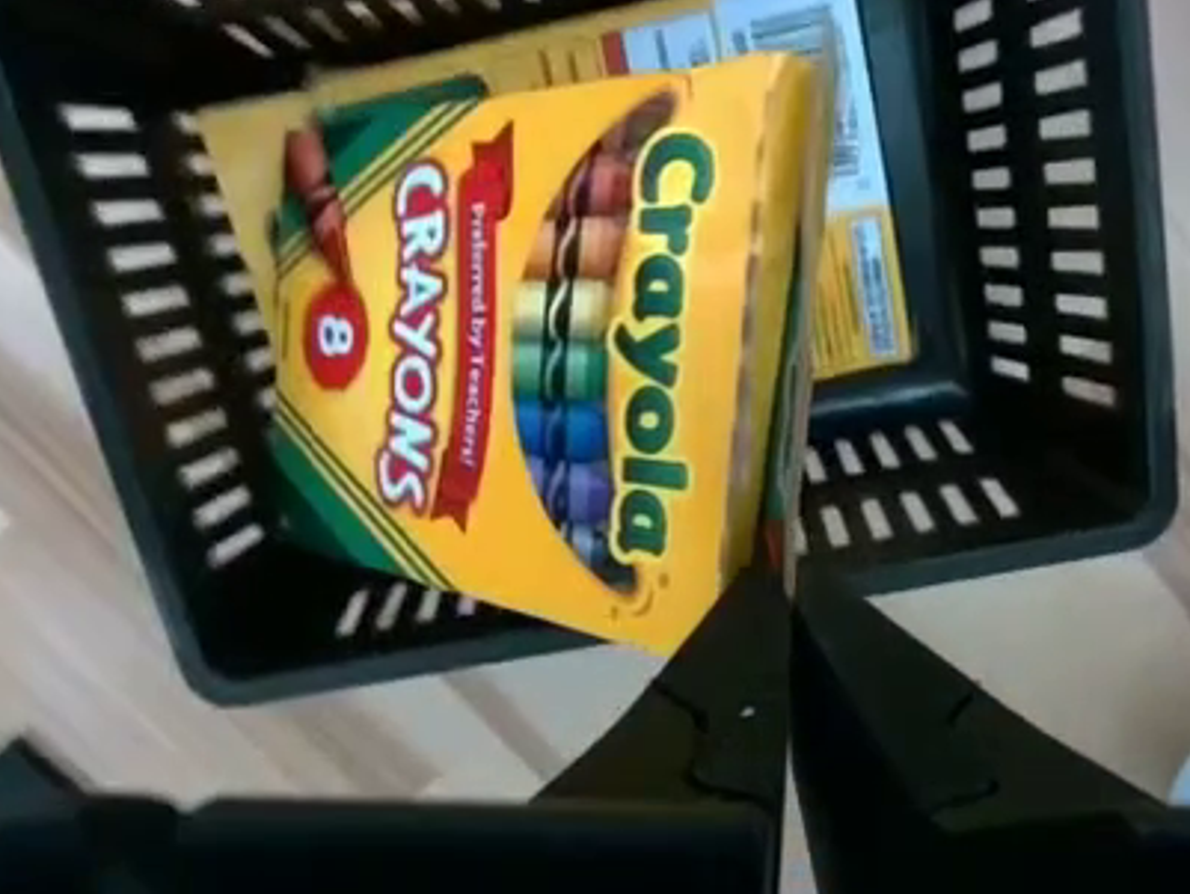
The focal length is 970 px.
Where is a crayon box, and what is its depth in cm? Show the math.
Position in the image: (544, 245)
Endpoints: (510, 606), (555, 91)
Apparent size = sqrt((555 - 510)**2 + (606 - 91)**2) = 517 px
True size ~ 6.7 cm
Distance from the camera = focal length * true size / apparent size = 970 * 6.7 / 517 = 12.6 cm
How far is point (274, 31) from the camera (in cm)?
15.2
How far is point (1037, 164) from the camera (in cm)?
15.3
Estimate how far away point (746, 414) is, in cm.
10.8
